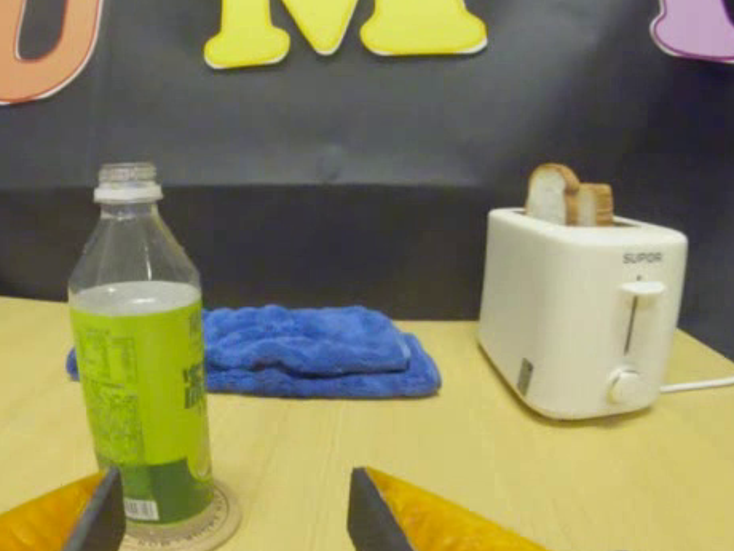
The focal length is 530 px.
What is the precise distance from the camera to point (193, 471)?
233mm

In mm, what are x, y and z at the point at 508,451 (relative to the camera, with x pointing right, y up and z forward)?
(110, -145, 350)

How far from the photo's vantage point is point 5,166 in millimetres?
665

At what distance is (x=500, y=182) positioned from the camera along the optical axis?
570 mm

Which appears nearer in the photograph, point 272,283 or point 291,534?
point 291,534

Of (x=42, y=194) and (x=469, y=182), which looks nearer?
(x=469, y=182)

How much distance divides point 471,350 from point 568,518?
0.954ft

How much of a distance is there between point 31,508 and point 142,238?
0.14 m

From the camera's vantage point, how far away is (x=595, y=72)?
517 millimetres

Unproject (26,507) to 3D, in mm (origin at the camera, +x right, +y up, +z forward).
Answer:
(-82, -70, 96)

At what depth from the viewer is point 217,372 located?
1.462 feet

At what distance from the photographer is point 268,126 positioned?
59.7 centimetres

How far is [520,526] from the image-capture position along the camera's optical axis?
0.27 m

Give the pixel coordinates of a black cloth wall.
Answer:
(335,147)

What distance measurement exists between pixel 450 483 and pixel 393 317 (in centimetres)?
34.3

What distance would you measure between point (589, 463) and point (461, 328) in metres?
0.31

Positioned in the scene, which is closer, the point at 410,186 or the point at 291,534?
the point at 291,534

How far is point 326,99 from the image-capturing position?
0.58 m
